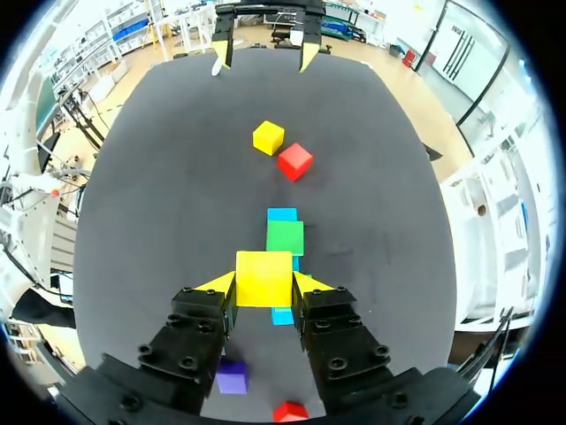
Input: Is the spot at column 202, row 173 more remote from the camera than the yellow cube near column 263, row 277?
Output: yes
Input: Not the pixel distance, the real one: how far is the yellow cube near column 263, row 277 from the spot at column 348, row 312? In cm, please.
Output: My estimate is 5.3 centimetres.
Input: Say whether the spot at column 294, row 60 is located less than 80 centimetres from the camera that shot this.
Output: yes
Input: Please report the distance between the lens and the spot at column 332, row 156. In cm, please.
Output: 25.5 centimetres.
